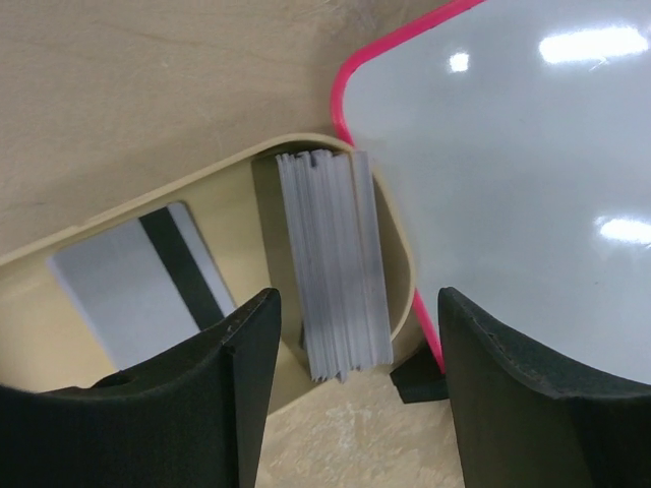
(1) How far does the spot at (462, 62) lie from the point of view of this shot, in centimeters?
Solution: Approximately 18.0 centimeters.
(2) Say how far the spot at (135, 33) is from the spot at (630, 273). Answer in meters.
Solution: About 0.234 meters, straight-line.
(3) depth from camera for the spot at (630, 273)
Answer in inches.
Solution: The spot at (630, 273) sits about 7.2 inches away.
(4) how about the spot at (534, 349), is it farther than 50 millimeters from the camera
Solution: yep
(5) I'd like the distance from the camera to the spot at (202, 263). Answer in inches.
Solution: About 8.0 inches from the camera.
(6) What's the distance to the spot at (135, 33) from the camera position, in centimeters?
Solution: That's 18.8 centimeters.
